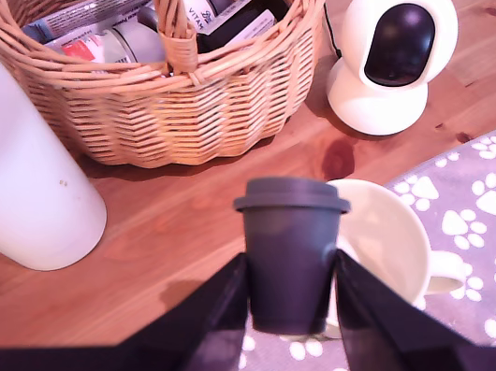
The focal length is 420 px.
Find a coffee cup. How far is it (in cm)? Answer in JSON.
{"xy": [396, 234], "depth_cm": 24.6}
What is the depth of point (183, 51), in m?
0.22
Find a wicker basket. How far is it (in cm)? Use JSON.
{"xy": [205, 102], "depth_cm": 25.5}
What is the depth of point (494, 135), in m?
0.36
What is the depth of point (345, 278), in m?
0.11
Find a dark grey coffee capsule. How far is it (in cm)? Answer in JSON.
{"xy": [290, 246], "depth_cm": 11.1}
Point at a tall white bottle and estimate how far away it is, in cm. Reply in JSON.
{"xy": [21, 178], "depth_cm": 21.5}
